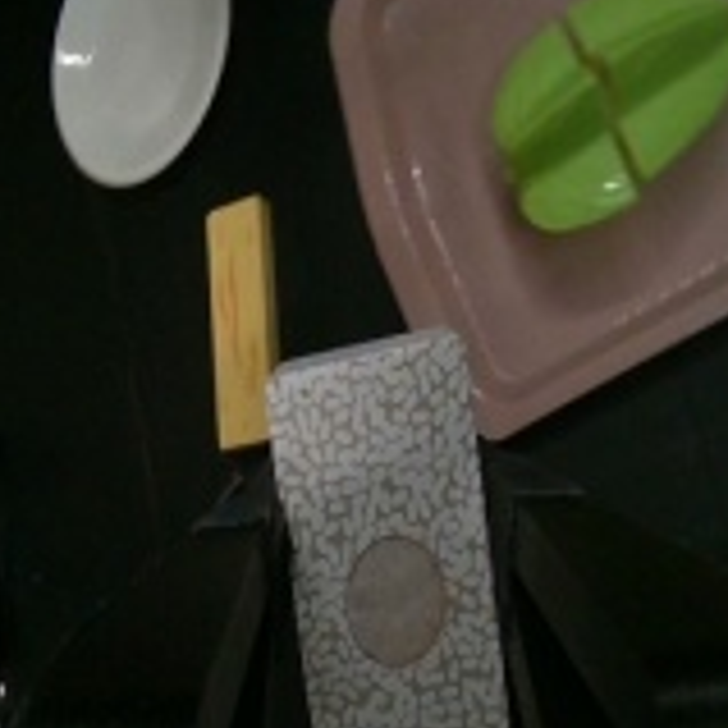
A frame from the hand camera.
Kindly provide the distance between the pink tray at (450, 281) and the rice block at (396, 647). Give it in m. Reply in plain English.
Answer:
Close to 0.157 m.
what depth is the white plate at (144, 43) at
Give it in m. Reply in plain English.
Answer:
Approximately 0.361 m.
From the camera, how far is the pink tray at (450, 281) (m)? Reply in plain English.
Answer:
Looks like 0.264 m.
What's the range from the camera to the surface at (464, 299) (m)? Reply in plain English.
Answer:
It's roughly 0.262 m from the lens.
Camera distance of the surface at (48, 350) (m)? Reply in plain English.
Answer:
Somewhere near 0.380 m.
